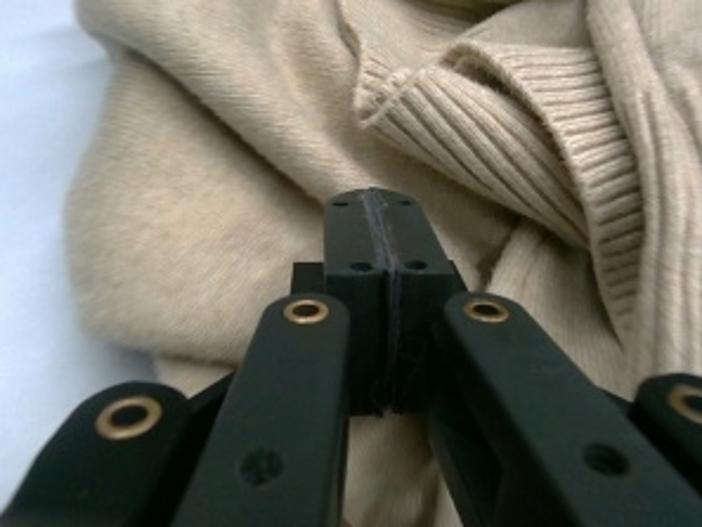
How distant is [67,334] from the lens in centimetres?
12.4

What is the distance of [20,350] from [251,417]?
91mm

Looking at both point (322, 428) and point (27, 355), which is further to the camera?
point (27, 355)

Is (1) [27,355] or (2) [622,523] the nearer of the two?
(2) [622,523]

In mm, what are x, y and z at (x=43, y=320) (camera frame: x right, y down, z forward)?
(-76, 14, 125)

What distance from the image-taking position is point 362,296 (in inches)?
3.37

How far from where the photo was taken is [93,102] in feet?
0.588

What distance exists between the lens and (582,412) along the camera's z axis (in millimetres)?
59

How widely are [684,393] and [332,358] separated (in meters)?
0.045

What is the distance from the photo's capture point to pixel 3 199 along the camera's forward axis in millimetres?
147

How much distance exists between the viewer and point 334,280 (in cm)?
8.5

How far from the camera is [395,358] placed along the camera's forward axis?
3.49 inches

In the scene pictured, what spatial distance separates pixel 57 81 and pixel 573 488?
205 millimetres

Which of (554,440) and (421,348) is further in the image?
(421,348)

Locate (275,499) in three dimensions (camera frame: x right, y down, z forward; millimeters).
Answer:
(-7, 23, 49)

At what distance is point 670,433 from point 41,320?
13.2cm

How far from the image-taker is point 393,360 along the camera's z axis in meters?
0.089
